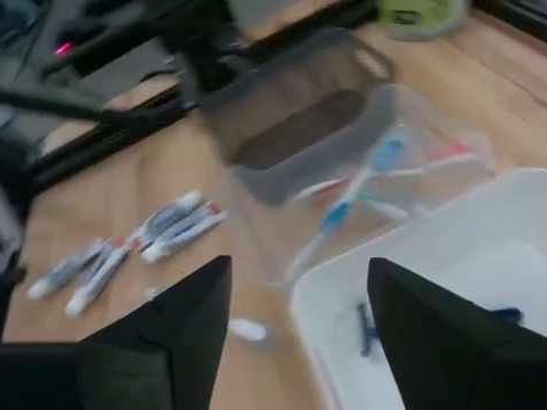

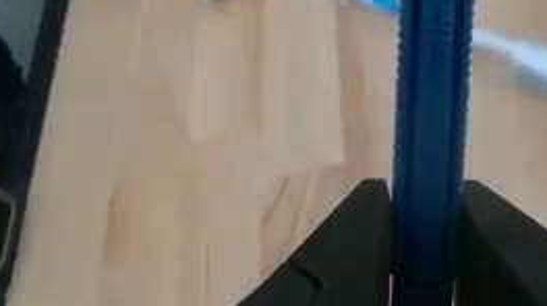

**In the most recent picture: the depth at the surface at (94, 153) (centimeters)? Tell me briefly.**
The surface at (94, 153) sits about 40.7 cm away.

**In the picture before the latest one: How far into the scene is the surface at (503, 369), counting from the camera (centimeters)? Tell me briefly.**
About 5.2 cm from the camera.

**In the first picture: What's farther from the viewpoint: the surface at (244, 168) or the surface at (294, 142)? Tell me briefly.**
That's the surface at (294, 142).

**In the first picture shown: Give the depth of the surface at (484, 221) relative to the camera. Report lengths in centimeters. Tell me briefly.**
I'd estimate 26.4 cm.

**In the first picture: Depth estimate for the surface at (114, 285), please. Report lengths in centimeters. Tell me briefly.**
40.5 cm.

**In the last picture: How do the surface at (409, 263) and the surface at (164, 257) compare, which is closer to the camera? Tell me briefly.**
the surface at (409, 263)

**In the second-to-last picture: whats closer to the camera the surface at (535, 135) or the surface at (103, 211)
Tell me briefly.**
I'd say the surface at (535, 135).

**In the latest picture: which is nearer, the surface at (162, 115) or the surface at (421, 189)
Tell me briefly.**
Closer: the surface at (421, 189)

